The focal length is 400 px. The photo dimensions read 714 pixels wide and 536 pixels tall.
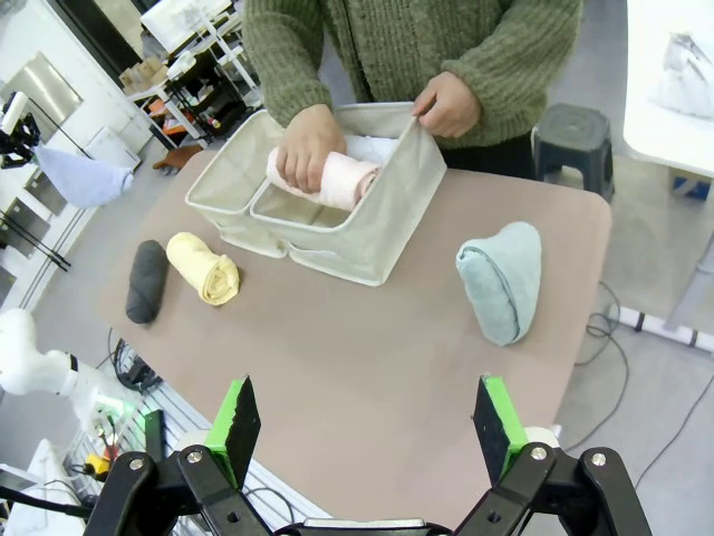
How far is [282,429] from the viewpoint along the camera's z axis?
0.580 m

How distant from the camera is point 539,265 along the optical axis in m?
0.514

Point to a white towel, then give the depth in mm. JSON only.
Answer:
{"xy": [374, 149], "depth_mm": 702}

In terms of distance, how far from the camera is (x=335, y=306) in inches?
25.93

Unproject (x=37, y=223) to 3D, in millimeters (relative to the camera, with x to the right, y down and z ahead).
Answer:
(-3290, -561, 3202)

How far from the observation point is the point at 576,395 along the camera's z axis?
4.012 ft

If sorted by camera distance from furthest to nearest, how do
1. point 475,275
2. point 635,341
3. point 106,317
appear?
point 635,341
point 106,317
point 475,275

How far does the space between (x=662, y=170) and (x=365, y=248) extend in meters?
1.715

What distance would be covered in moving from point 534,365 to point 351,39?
0.622 m

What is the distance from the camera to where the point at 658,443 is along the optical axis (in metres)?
0.993

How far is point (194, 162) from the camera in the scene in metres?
1.173

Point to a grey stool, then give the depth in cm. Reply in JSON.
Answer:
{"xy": [575, 127], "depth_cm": 126.7}

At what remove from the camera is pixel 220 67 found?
9.499ft

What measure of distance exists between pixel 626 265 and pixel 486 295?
132.5 centimetres

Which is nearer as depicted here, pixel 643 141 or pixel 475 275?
pixel 475 275

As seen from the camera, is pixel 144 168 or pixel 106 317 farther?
pixel 144 168

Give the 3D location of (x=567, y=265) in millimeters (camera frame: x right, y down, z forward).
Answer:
(300, -19, 531)

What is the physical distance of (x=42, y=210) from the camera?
10.590ft

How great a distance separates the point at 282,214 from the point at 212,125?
276.6 centimetres
